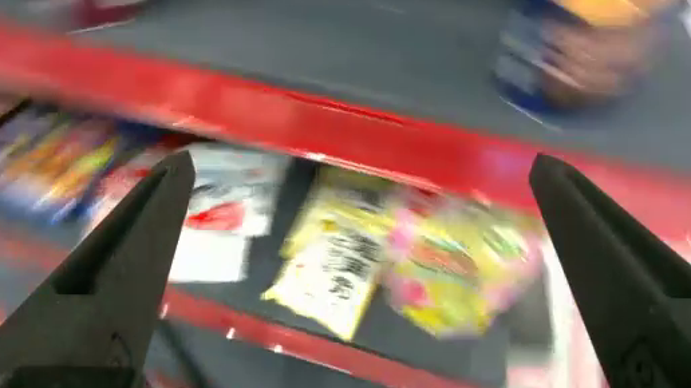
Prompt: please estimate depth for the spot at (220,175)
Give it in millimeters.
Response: 681 mm.

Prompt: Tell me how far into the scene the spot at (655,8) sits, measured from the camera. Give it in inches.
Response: 8 in.

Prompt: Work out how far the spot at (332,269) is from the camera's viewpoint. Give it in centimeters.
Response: 62 cm.

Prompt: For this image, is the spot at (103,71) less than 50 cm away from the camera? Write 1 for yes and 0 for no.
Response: 1

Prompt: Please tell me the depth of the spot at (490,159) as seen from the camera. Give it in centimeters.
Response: 25 cm.

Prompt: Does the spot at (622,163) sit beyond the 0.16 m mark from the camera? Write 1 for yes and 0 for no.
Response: 1

